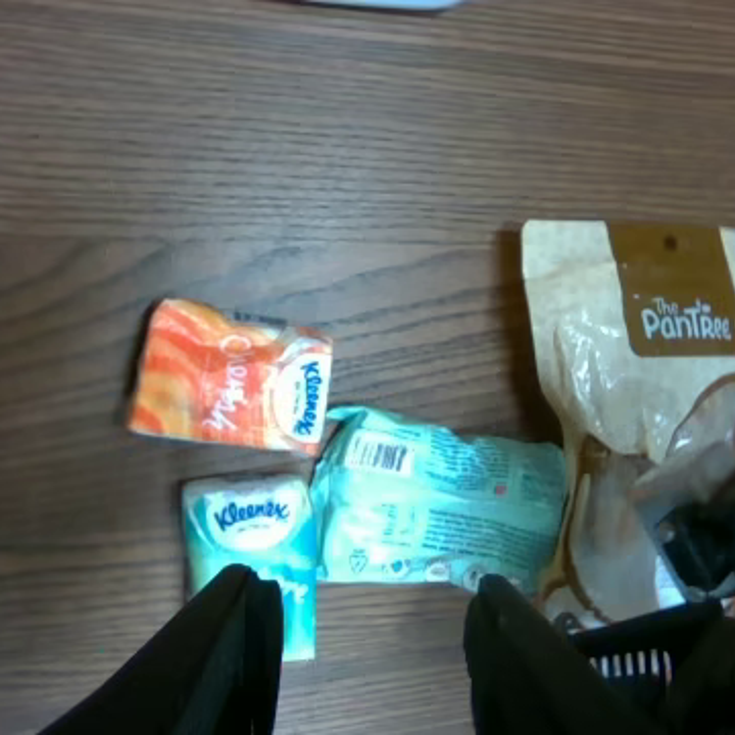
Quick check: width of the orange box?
0.051 m

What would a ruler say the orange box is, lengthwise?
0.073 m

